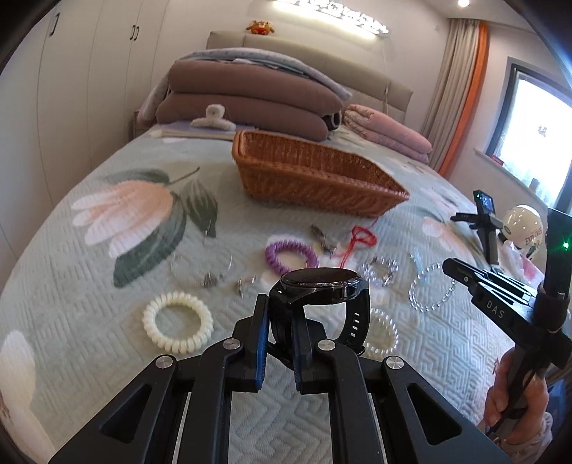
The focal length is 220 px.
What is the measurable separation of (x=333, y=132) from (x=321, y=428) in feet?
4.016

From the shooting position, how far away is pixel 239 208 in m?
0.287

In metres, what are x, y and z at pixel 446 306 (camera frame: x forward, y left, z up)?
(0.231, -0.226, -0.086)

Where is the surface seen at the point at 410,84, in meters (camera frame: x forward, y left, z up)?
(1.536, -1.332, 1.654)

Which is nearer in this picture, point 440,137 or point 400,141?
point 400,141

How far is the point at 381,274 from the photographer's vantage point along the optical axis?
0.254 m

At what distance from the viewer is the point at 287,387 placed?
13.6cm

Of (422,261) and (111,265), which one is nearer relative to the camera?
(111,265)

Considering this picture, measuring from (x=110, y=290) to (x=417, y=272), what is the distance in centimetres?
36.8

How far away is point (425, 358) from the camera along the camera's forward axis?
168 millimetres

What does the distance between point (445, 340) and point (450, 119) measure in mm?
2417

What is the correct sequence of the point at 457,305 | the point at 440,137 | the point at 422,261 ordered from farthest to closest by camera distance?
the point at 440,137 → the point at 422,261 → the point at 457,305

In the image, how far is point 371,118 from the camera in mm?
1186

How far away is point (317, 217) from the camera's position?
312mm

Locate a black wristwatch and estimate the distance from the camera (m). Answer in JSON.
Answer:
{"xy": [321, 285], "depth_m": 0.106}

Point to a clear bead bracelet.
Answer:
(430,285)

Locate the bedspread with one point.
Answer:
[89, 285]

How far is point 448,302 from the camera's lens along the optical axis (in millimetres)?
239

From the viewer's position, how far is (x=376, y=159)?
80.8cm

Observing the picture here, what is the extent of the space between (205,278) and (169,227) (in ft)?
0.286
